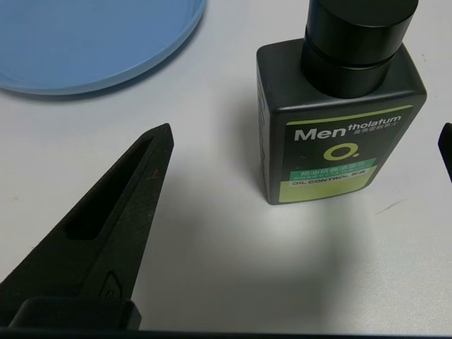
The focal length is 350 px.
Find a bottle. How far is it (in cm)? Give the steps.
Pixel: (342, 94)
Edge pixels: (257, 80), (417, 74)
Size in pixels = √((417 − 257)² + (80 − 74)²) = 160 px
Real size ≈ 6.1 cm
Distance from the camera = focal length × real size ÷ size in pixels = 350 × 6.1 ÷ 160 = 13.3 cm
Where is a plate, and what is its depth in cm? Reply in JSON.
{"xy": [59, 23], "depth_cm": 28.0}
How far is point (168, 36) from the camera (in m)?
0.272
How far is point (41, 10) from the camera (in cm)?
28.6
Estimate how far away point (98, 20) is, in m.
0.282
